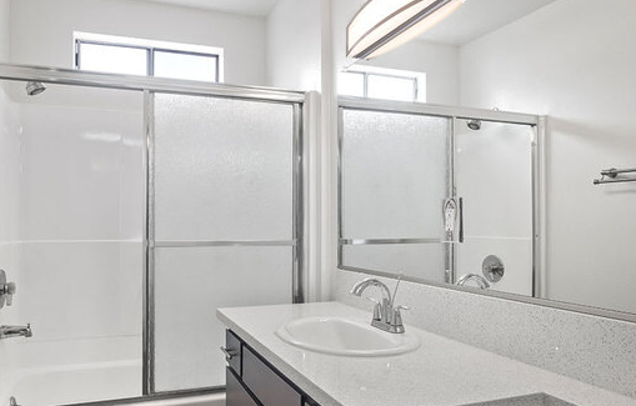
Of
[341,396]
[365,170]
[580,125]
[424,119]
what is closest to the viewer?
[341,396]

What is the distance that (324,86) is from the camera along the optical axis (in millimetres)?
2493

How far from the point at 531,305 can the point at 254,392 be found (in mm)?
910

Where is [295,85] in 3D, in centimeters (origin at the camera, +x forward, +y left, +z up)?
(291, 14, 70)

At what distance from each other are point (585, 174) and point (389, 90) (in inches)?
39.0

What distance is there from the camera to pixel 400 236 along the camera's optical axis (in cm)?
195

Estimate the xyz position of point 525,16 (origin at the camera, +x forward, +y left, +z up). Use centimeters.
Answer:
(138, -57, 51)

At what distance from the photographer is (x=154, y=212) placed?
230cm

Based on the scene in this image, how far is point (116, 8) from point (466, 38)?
98.5 inches

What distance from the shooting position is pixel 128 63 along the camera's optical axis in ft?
10.9

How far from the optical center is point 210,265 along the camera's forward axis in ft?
7.83

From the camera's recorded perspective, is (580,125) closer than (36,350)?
Yes

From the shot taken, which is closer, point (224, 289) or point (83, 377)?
point (224, 289)

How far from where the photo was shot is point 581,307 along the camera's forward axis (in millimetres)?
1165

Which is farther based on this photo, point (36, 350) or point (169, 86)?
point (36, 350)

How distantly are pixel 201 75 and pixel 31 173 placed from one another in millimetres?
1314

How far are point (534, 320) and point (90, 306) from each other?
8.69ft

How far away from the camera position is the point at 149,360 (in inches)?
88.9

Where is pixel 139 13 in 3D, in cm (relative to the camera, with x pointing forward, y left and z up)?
(323, 119, 126)

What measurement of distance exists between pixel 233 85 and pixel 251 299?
1082 mm

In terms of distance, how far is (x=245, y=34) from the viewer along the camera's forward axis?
3.50 meters

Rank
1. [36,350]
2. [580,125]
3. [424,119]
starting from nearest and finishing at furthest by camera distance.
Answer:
[580,125]
[424,119]
[36,350]

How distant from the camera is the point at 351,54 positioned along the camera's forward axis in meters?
2.22
